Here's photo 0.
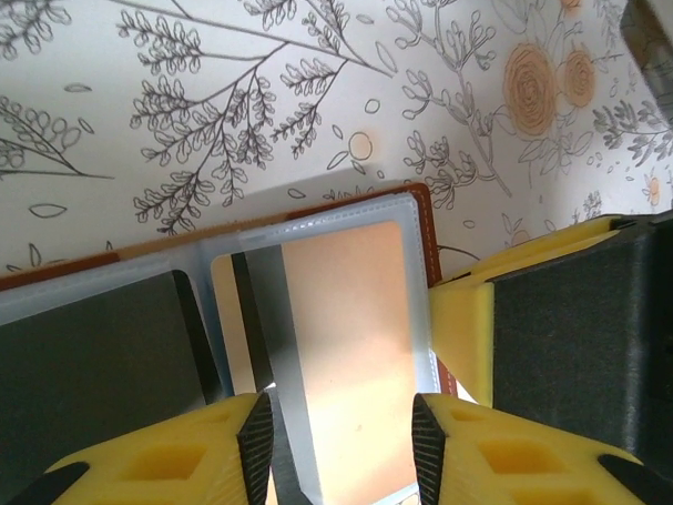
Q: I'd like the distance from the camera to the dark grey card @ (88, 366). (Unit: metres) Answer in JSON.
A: {"value_m": 0.092}
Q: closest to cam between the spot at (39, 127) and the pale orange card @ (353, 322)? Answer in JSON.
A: {"value": "spot at (39, 127)"}
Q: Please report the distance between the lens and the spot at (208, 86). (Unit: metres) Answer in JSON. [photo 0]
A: {"value_m": 0.110}
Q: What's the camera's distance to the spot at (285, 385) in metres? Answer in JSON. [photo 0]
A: {"value_m": 0.120}
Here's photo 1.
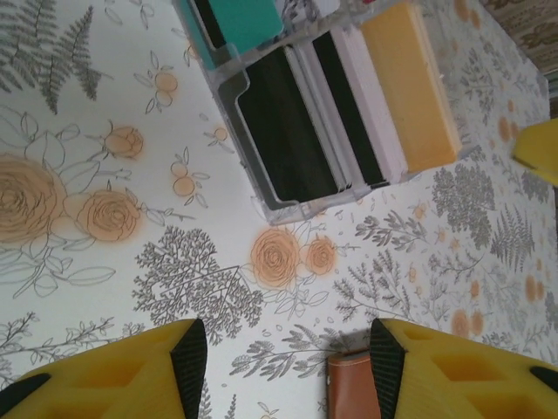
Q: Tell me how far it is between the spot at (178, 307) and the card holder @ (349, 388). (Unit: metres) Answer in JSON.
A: {"value_m": 0.137}
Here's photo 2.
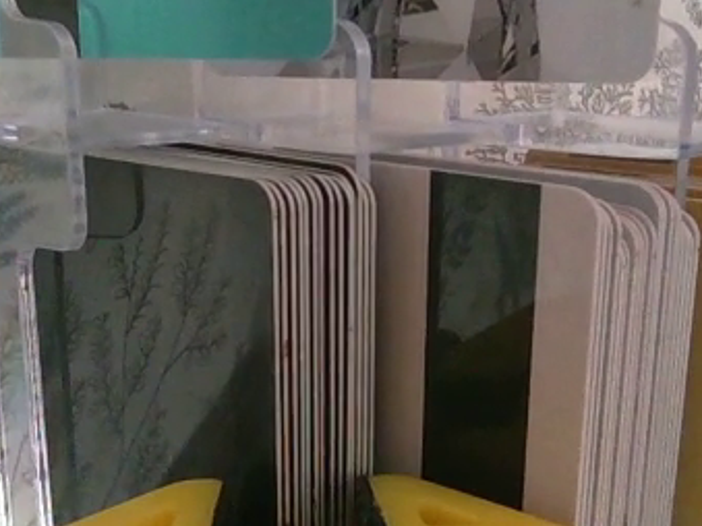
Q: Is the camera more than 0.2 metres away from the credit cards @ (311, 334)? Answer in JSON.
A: {"value": false}
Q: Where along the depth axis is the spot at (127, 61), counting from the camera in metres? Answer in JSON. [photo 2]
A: {"value_m": 0.097}
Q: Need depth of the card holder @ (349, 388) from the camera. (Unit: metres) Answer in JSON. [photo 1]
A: {"value_m": 0.240}
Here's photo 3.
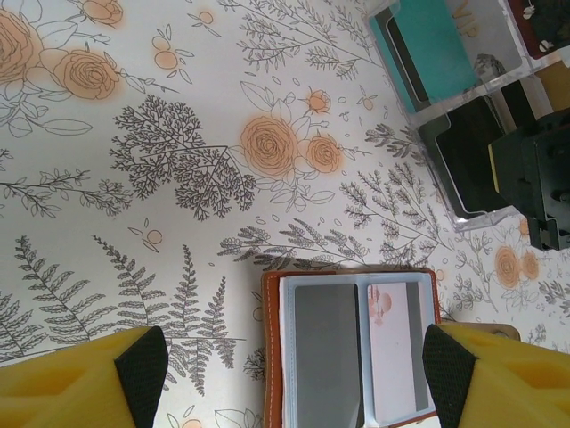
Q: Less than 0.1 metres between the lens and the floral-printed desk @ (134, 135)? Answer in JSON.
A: {"value": false}
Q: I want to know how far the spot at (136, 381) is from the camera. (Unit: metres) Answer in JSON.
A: {"value_m": 0.077}
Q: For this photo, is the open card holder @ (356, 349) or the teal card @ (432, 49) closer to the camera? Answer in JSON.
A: {"value": "open card holder"}
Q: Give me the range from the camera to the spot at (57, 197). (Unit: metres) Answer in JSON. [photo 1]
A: {"value_m": 0.160}
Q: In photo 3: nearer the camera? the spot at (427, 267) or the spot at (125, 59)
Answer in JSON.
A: {"value": "spot at (125, 59)"}
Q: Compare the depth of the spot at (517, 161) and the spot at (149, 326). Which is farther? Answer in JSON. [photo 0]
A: {"value": "spot at (517, 161)"}
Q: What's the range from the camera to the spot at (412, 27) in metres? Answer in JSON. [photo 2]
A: {"value_m": 0.092}
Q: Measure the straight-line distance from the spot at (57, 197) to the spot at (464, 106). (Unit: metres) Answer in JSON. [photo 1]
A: {"value_m": 0.443}
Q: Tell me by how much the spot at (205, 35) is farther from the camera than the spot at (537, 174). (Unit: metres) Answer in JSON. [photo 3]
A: {"value_m": 0.048}
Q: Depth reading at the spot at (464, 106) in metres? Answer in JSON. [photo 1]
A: {"value_m": 0.422}
